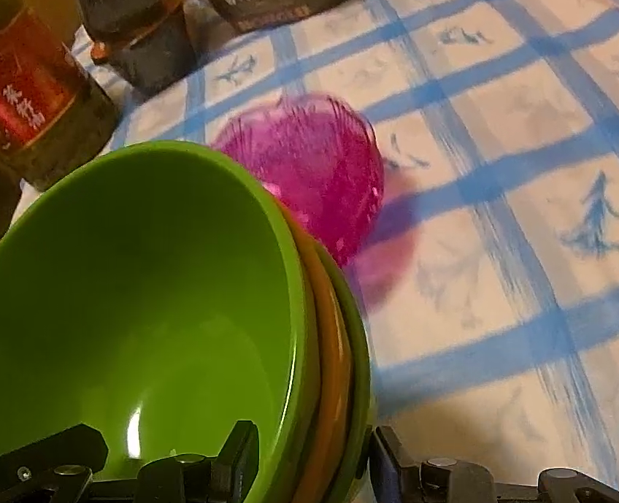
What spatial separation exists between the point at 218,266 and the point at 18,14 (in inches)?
21.24

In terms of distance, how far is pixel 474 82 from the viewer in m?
0.418

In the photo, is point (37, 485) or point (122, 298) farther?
point (122, 298)

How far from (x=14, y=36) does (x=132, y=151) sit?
19.95 inches

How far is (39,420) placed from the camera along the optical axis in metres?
0.172

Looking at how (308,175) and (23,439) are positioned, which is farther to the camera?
(308,175)

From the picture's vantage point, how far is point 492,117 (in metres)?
0.388

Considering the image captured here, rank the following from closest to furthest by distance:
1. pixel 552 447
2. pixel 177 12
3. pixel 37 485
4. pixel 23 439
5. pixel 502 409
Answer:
pixel 37 485, pixel 23 439, pixel 552 447, pixel 502 409, pixel 177 12

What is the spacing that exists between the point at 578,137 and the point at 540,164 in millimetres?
37

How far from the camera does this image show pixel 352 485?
4.68 inches

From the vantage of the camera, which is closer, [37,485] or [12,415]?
[37,485]

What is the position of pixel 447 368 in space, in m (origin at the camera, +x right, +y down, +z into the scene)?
(0.078, 0.065, 0.297)

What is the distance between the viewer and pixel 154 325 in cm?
18.8

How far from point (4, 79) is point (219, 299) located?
0.518m

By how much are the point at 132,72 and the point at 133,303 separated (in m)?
0.519

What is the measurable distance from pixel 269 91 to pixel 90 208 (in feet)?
1.286

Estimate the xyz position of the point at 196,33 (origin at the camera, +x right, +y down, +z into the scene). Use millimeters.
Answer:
(-154, -304, 704)

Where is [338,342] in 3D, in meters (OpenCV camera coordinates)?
(0.006, 0.020, 0.119)

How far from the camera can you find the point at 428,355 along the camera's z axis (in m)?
0.306

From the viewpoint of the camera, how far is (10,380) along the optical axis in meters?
0.169

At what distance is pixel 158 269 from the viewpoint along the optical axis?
18.2 centimetres

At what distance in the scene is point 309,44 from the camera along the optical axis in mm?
555

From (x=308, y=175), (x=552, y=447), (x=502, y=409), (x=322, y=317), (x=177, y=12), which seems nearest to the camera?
(x=322, y=317)
